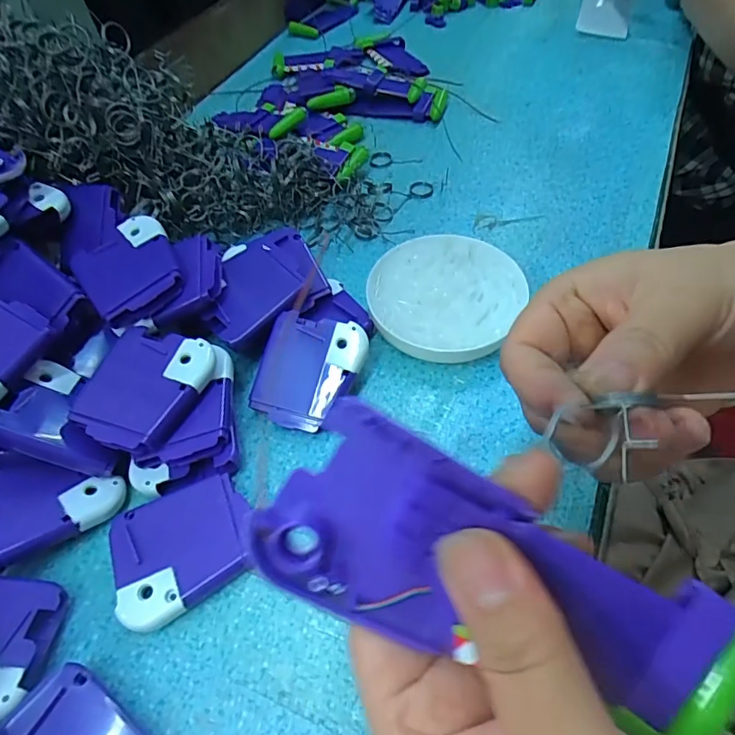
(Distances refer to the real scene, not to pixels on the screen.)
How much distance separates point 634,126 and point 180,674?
0.486 meters

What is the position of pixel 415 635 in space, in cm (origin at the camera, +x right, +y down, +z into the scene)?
(1.2, 6.9, 12.8)

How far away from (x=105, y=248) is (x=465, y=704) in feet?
0.893

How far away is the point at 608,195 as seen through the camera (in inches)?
14.22

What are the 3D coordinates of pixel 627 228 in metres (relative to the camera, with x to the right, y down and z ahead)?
(0.178, -0.095, 0.341)

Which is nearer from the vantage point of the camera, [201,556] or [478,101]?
[201,556]

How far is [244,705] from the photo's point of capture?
0.640 ft

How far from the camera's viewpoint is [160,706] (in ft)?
0.644

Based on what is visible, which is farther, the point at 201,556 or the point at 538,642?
the point at 201,556

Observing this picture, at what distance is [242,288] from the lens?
0.283 m

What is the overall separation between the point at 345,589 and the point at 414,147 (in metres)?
0.376

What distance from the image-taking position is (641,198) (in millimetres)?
356

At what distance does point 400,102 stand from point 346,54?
125 millimetres

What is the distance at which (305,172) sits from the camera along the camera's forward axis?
35.1 centimetres

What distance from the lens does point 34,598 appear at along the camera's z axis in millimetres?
207

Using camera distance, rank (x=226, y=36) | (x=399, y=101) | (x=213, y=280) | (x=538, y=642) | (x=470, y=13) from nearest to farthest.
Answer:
(x=538, y=642)
(x=213, y=280)
(x=399, y=101)
(x=226, y=36)
(x=470, y=13)

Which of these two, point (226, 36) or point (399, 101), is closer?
point (399, 101)

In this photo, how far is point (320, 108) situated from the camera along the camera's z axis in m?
0.444

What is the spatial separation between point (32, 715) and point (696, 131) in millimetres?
709

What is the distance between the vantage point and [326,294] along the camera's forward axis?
293mm

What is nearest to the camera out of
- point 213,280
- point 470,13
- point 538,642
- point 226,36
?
point 538,642

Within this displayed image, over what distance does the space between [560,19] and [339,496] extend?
62.7 cm

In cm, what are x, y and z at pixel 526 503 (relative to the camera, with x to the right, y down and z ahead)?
(3.9, 3.3, 12.1)
